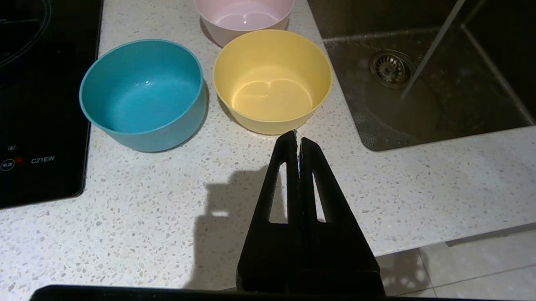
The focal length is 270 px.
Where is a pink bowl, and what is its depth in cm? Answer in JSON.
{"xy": [245, 14], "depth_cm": 36.9}
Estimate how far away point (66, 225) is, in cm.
24.1
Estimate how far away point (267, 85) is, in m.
0.312
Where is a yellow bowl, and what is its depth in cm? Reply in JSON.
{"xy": [271, 79], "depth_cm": 31.5}
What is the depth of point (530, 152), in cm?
28.9
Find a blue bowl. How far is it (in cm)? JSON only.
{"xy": [142, 92], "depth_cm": 29.9}
